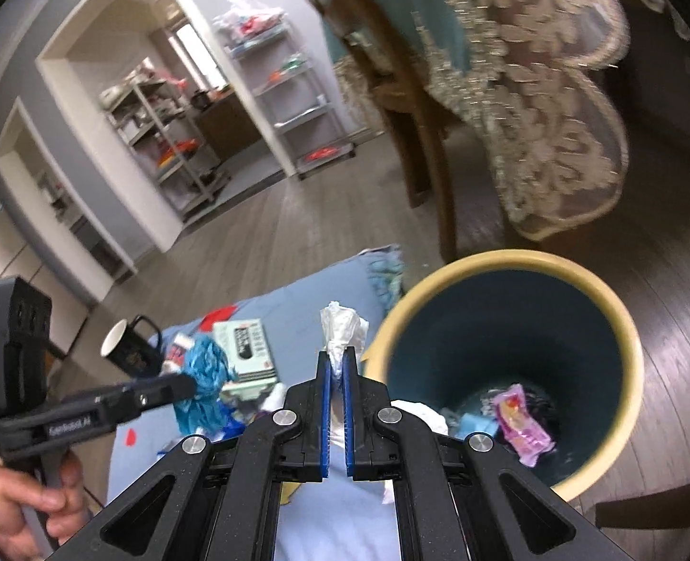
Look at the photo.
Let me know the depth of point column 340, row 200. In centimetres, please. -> Around 116.3 centimetres.
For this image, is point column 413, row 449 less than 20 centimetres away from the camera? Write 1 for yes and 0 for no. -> 1
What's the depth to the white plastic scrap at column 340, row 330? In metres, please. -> Maybe 0.123 metres.
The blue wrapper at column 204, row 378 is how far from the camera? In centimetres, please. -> The blue wrapper at column 204, row 378 sits about 17.6 centimetres away.
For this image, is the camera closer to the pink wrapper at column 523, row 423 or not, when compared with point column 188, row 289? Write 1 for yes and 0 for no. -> 1
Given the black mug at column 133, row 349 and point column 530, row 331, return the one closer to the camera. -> That would be point column 530, row 331.
